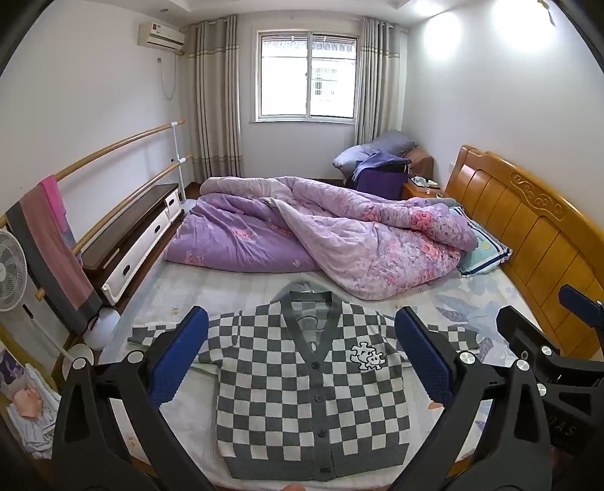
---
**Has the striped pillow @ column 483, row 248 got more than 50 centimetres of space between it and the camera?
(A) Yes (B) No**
A

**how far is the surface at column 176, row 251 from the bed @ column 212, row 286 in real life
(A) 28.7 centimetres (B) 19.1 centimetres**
A

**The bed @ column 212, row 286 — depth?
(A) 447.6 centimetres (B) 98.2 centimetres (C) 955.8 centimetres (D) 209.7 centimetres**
B

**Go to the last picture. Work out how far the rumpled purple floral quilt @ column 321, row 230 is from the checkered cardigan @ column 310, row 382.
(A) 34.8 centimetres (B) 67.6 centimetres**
B

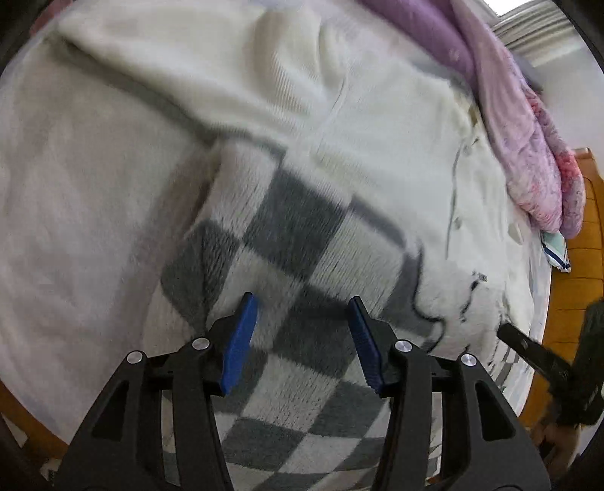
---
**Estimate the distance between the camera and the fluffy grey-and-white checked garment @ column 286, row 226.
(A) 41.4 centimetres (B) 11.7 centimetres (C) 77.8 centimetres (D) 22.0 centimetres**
B

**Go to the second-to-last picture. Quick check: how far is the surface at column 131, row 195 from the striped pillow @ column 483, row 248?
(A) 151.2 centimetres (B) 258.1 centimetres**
B

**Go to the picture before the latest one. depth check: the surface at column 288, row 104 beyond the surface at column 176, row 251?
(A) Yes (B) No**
A

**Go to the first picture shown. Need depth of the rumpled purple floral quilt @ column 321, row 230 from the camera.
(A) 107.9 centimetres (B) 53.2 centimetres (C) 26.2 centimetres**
A

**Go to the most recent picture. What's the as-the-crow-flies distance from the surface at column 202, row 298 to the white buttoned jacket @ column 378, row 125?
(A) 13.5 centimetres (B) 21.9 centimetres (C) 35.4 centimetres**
B

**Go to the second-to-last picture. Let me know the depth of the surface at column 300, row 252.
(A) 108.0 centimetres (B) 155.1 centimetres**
A

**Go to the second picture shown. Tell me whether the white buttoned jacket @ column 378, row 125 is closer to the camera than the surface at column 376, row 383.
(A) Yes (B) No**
B

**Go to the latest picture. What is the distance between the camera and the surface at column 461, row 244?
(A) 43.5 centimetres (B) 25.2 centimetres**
B

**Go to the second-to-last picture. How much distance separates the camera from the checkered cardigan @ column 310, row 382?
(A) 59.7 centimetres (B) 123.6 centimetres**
A

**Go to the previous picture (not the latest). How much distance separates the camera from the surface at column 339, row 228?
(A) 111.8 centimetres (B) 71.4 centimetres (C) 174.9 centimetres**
A

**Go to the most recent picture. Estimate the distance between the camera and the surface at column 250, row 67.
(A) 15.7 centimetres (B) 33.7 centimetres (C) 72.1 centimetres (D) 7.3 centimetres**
A

